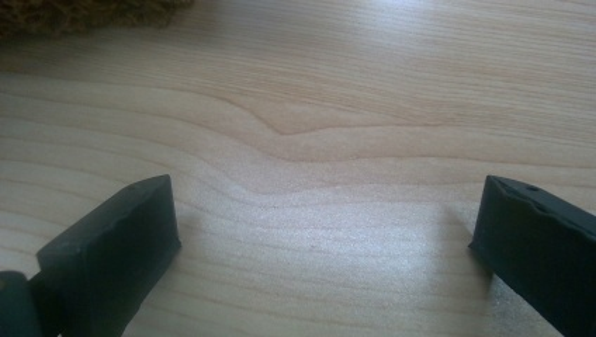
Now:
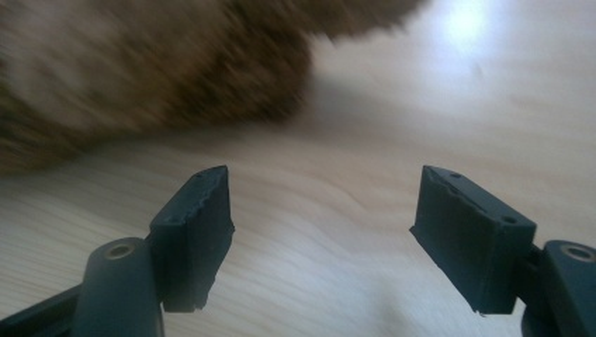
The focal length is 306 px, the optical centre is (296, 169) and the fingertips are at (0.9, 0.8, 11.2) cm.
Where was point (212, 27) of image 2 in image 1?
out of view
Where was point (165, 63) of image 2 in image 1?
out of view
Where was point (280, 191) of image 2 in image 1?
[156, 119]
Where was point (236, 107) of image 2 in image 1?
[90, 5]
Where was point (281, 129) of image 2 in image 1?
[158, 33]
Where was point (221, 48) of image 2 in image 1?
out of view
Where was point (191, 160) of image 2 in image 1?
[26, 88]
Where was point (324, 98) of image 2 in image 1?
out of view
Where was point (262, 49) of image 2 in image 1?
out of view
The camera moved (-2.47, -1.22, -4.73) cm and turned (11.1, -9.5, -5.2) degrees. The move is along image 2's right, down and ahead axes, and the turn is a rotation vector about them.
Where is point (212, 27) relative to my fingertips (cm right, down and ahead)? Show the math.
Match in image 1: out of view, so can't triangulate
Estimated depth ≈ 16.0 cm
Right of the camera = (x − centre x) × depth ÷ focal length = (212 − 296) × 16.0 ÷ 306 = -4.4 cm
Down from the camera = (y − centre y) × depth ÷ focal length = (27 − 169) × 16.0 ÷ 306 = -7.4 cm
Offset = (right, down, depth) − fingertips = (-4.4, -7.4, 16.0) − (0.9, 0.8, 11.2) = (-5.3, -8.2, 4.8) cm
Between the fingers? no
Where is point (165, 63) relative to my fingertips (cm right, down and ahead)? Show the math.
Match in image 1: out of view, so can't triangulate
Estimated depth ≈ 16.3 cm
Right of the camera = (x − centre x) × depth ÷ focal length = (165 − 296) × 16.3 ÷ 306 = -7.0 cm
Down from the camera = (y − centre y) × depth ÷ focal length = (63 − 169) × 16.3 ÷ 306 = -5.6 cm
Offset = (right, down, depth) − fingertips = (-7.0, -5.6, 16.3) − (0.9, 0.8, 11.2) = (-7.9, -6.4, 5.1) cm
Between the fingers? no
